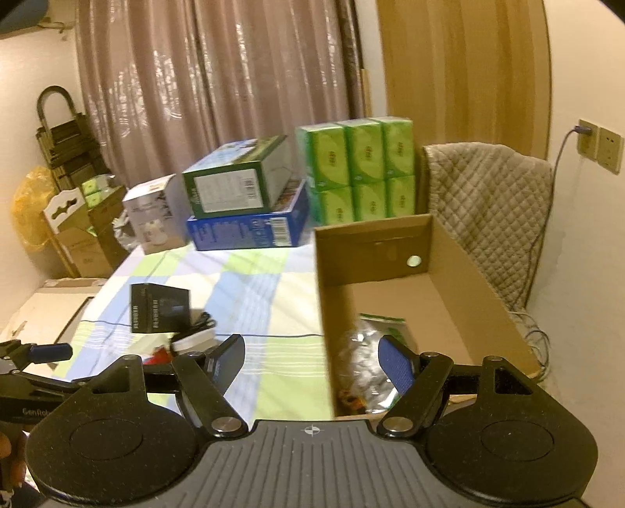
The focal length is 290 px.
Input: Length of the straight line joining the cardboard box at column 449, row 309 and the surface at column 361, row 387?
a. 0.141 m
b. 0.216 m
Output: b
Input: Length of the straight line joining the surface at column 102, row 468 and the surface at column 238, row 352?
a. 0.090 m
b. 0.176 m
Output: a
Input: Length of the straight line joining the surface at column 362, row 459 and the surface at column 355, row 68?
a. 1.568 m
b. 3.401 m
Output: a
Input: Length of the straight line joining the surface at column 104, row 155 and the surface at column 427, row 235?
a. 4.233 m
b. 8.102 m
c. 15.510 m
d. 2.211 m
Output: d
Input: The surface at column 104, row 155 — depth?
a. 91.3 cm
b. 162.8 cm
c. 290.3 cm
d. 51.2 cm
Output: b
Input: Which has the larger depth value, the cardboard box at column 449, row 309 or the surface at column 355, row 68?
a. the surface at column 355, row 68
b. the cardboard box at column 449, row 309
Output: a
